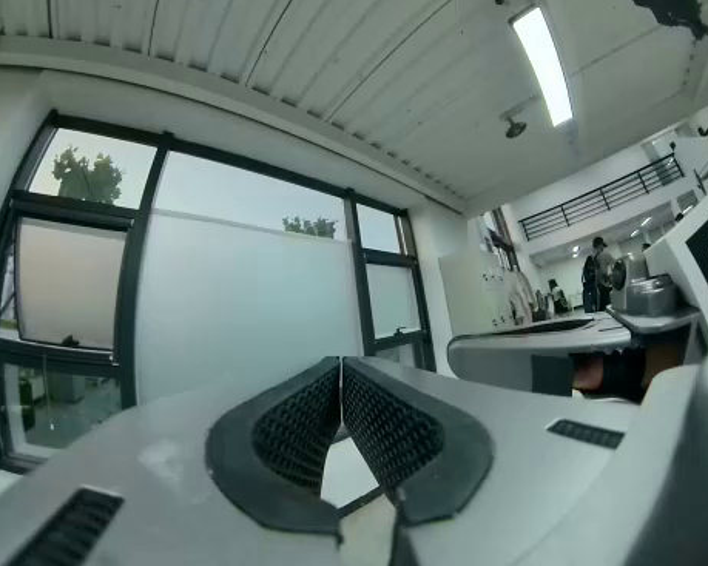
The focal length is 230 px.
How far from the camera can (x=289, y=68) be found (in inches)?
44.27

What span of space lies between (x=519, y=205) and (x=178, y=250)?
20.294 feet

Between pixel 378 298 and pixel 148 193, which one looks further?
pixel 378 298

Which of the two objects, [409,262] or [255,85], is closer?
[255,85]

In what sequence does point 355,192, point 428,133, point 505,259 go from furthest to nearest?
1. point 505,259
2. point 355,192
3. point 428,133

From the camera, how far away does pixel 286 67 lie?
3.633ft

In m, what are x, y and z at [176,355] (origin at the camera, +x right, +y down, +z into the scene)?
(-0.960, 0.436, 1.088)

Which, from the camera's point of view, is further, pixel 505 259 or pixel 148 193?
pixel 505 259

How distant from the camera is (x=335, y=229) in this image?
80.96 inches

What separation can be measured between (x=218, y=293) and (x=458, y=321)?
2114mm

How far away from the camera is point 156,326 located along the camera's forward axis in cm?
103.8

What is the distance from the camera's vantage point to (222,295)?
132.6 centimetres

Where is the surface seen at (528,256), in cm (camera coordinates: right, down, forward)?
(388.2, -45.7, 457.8)

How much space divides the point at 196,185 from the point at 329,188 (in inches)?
46.67

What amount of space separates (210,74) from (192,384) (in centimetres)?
196.3

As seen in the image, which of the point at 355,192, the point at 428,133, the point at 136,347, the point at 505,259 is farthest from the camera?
the point at 505,259

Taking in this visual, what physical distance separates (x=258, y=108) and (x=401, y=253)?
193.7 cm

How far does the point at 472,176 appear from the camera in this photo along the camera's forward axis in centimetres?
261.5

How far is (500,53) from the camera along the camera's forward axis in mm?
1035

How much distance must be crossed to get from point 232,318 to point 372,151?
1.830 meters

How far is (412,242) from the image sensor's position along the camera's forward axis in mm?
2667

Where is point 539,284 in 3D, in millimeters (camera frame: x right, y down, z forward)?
(4097, 167, 4532)

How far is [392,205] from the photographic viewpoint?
266.9cm
